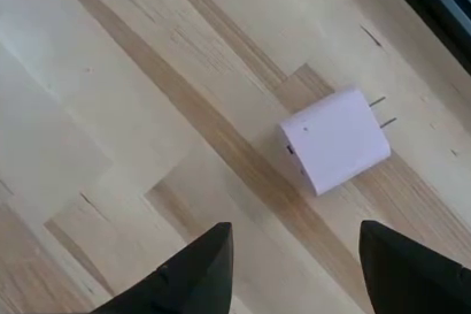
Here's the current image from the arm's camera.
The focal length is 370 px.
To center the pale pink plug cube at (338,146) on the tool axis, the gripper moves 2.4 centimeters right and 0.3 centimeters up.
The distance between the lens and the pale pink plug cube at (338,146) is 18.3 centimeters.
